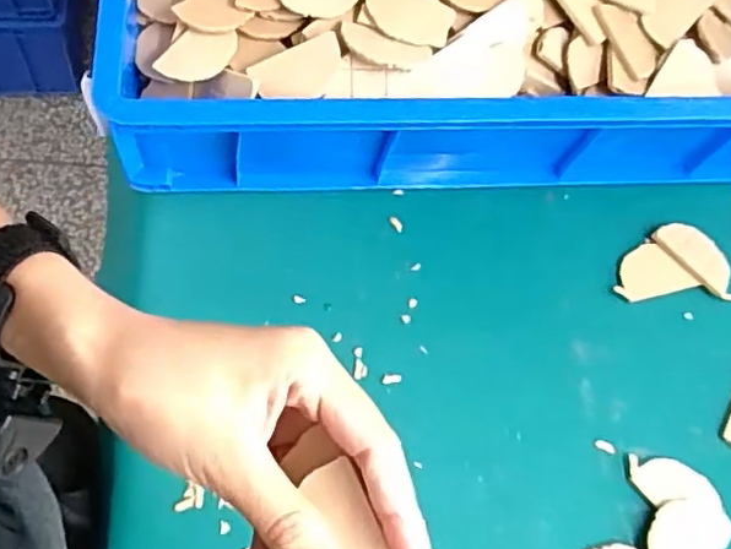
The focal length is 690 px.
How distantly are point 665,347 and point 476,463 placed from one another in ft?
0.617

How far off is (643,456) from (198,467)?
42.1cm

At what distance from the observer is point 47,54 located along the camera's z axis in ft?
4.269

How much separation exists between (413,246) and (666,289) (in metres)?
0.212

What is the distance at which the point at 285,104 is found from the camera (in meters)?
0.476

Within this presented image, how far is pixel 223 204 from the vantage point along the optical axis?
568 millimetres

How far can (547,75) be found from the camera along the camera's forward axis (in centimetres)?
57.8

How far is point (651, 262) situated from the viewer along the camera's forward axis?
2.018 feet

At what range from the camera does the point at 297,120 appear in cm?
47.8

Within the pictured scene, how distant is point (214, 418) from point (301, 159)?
37.2 cm

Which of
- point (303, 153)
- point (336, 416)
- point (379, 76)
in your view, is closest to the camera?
point (336, 416)

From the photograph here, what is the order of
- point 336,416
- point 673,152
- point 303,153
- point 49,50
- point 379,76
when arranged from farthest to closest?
point 49,50 → point 673,152 → point 303,153 → point 379,76 → point 336,416

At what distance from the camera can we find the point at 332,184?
1.907 ft

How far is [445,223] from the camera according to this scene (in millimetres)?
599

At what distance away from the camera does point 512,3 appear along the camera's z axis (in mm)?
535

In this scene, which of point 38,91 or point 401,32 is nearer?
point 401,32

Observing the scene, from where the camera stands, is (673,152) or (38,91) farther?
(38,91)

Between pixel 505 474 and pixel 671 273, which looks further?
pixel 671 273

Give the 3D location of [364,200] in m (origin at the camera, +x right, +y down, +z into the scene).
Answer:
(-0.002, -0.064, 0.587)

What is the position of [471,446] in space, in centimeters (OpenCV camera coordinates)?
(7.5, 12.4, 53.7)

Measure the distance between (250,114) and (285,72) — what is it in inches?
1.88

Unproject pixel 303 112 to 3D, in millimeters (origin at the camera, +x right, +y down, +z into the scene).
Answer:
(-44, -115, 477)

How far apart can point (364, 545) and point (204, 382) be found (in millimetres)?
73
